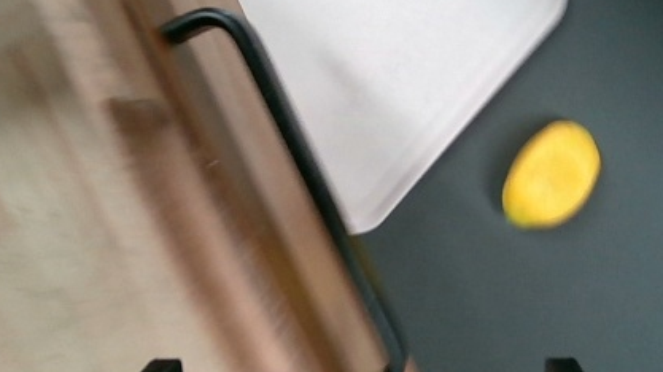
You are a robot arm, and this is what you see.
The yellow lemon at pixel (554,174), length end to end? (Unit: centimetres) 8.3cm
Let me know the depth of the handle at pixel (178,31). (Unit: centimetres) 23.1cm
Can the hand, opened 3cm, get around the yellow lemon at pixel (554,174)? no
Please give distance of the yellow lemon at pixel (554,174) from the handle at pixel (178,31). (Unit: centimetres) 28.9cm
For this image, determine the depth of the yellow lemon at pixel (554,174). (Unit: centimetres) 43.7cm
